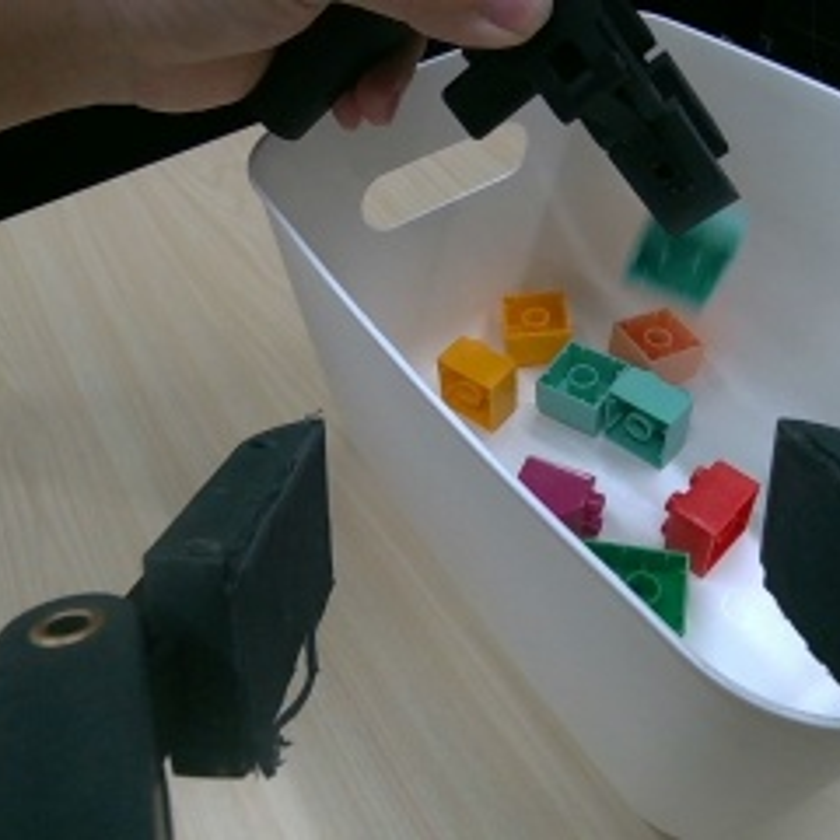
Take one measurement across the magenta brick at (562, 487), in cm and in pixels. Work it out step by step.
Real size ≈ 3.6 cm
Edge pixels: (530, 460), (600, 519)
Size in the image = √((600 − 530)² + (519 − 460)²) = 92 px
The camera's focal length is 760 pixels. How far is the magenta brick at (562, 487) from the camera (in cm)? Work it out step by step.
Depth = focal length × real size / size in the image = 760 × 3.6 / 92 = 29.7 cm
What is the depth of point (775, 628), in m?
0.286
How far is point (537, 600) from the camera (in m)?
0.201
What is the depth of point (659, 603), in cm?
27.2
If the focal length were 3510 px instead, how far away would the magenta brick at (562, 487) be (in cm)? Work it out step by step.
Depth = focal length × real size / size in the image = 3510 × 3.6 / 92 = 137.3 cm
